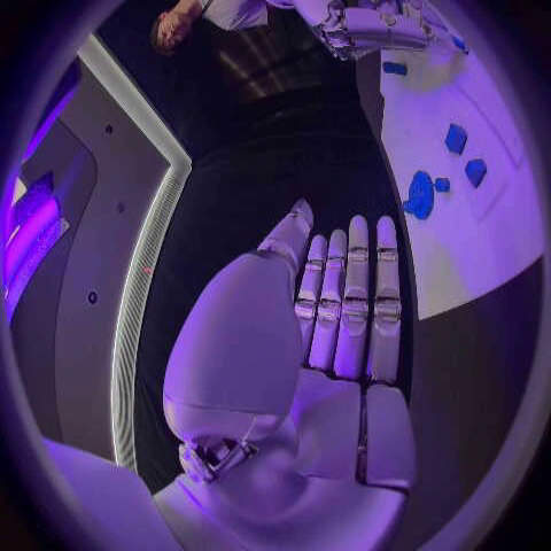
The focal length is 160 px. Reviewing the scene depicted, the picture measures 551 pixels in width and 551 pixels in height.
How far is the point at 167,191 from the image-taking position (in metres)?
1.473

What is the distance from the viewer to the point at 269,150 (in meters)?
1.016

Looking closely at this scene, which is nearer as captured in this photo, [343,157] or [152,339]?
[343,157]

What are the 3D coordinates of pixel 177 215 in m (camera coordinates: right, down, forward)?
(-1.126, -0.546, 1.500)

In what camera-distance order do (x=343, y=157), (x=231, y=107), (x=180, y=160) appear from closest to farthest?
(x=343, y=157)
(x=231, y=107)
(x=180, y=160)

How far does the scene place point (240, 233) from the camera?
948 mm

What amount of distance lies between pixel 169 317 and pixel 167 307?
0.097 m

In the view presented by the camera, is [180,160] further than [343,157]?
Yes

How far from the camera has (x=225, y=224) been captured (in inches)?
40.83

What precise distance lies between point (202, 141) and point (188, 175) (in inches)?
15.61

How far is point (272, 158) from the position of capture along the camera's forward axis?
3.202ft

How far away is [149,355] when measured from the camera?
1263mm

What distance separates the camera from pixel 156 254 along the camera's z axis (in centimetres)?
148.3

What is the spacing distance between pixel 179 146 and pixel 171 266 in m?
1.292

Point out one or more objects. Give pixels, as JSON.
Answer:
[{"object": "round blue knob", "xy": [419, 195]}, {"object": "board", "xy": [482, 254]}]

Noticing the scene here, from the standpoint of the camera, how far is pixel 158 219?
145.1 centimetres

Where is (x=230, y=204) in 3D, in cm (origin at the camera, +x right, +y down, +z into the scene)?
(-34.2, -41.4, 106.5)

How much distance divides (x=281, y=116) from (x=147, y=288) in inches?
76.68
